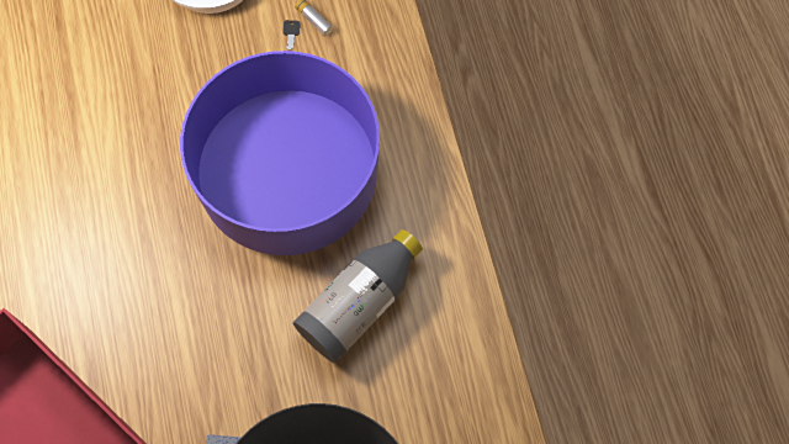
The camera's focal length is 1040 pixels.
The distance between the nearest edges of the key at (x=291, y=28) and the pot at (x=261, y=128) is 2.0 inches.
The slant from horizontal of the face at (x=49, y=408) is 0 deg.
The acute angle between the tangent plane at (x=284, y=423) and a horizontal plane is 77 deg.
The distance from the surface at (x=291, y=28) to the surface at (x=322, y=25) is 1.5 inches.
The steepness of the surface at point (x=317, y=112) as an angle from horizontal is 0 deg.
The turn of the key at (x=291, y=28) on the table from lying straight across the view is 87 deg.
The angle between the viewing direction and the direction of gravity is 21 deg.
